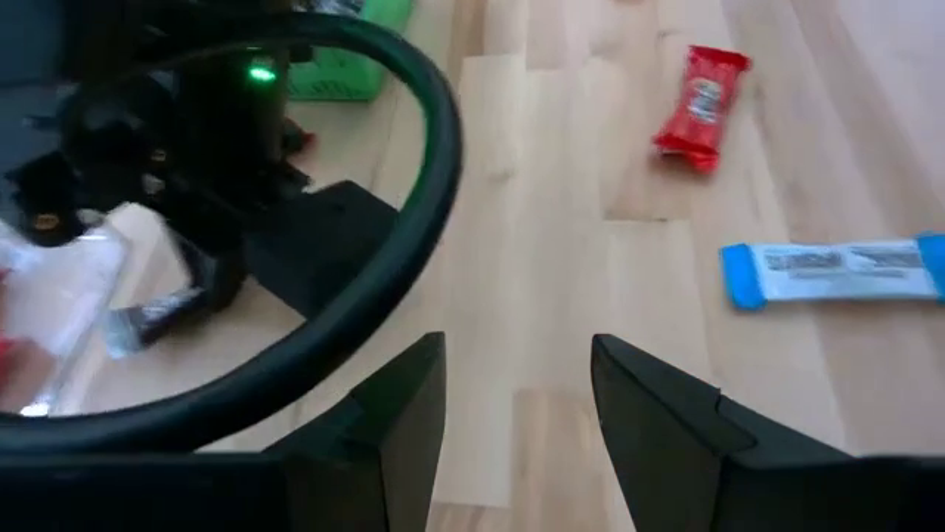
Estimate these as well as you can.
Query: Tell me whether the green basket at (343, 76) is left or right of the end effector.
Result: Left.
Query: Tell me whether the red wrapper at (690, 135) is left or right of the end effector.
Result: Right.
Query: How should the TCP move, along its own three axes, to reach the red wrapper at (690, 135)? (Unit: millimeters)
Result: 106 millimetres right / 36 millimetres up / 173 millimetres forward.
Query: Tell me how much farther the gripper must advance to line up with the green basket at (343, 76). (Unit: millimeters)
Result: 230 millimetres.
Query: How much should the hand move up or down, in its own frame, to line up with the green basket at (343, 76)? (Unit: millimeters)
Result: 68 millimetres up.
